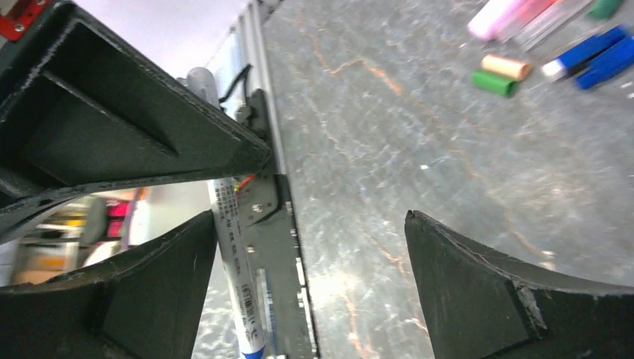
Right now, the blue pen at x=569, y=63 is 19.2 cm from the gripper tips.
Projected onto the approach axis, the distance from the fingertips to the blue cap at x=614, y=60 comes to 9.1 cm.
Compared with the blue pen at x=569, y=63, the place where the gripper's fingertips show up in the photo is lower.
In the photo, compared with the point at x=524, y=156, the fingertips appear lower.
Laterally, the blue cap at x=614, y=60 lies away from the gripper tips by 17.6 cm to the right.
